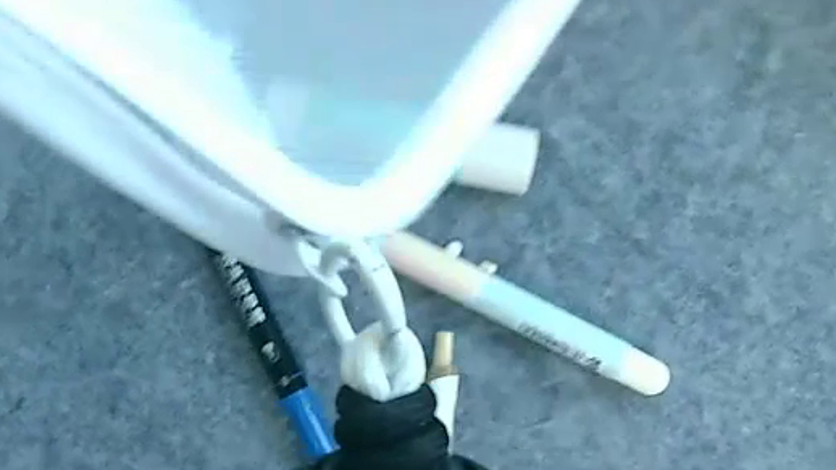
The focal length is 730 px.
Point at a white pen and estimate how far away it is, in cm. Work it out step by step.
Position in the image: (538, 320)
Endpoints: (384, 241), (666, 386)
Apparent size = sqrt((666 - 384)^2 + (386 - 241)^2) = 317 px
Real size: about 9.7 cm
Distance = focal length * real size / apparent size = 730 * 9.7 / 317 = 22.3 cm
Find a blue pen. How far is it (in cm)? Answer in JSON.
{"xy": [299, 398], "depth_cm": 22.3}
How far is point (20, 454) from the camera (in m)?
0.227
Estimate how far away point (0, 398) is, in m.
0.227
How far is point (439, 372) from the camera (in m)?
0.225
